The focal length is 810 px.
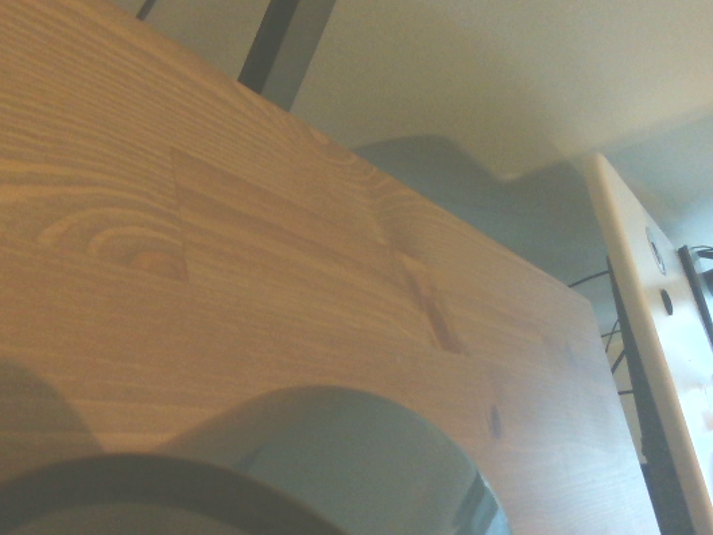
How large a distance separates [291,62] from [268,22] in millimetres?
22

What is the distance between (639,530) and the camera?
557mm

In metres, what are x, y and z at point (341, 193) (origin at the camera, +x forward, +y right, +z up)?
(0.334, -0.006, 0.030)

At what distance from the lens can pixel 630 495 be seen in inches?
22.35

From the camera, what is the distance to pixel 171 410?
205mm

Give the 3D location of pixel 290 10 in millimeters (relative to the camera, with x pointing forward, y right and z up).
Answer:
(389, -31, 123)

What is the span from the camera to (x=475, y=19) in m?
0.745

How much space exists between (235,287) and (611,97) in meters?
0.776

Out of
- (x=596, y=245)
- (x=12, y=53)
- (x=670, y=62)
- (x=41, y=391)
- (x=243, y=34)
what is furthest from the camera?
(x=596, y=245)

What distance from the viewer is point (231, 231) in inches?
10.03

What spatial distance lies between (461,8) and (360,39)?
9.4 centimetres

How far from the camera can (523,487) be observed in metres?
0.399

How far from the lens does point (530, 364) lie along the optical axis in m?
0.477

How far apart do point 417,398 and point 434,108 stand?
59.0 cm

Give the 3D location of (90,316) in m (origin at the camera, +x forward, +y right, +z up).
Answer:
(0.192, -0.062, -0.011)

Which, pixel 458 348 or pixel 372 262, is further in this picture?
pixel 458 348

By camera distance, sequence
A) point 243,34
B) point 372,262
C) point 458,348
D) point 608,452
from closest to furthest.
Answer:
point 372,262, point 458,348, point 608,452, point 243,34

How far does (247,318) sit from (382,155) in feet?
2.331

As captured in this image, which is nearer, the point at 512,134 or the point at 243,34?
the point at 243,34

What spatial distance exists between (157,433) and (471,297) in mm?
256

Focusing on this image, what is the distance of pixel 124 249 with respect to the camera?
21.0 centimetres

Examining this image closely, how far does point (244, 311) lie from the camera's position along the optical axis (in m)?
0.247

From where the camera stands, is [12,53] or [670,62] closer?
[12,53]
